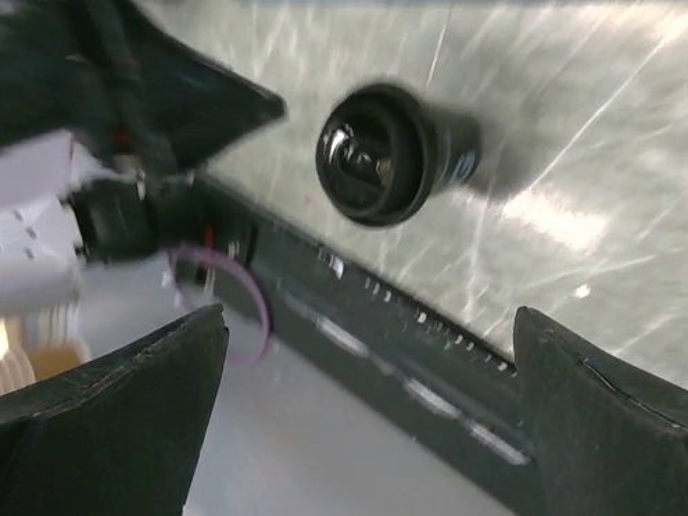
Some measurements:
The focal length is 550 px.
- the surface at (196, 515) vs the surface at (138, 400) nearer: the surface at (138, 400)
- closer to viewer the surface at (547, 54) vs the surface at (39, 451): the surface at (39, 451)
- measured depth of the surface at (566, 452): 0.104m
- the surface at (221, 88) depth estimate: 0.274m
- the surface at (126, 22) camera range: 0.233m
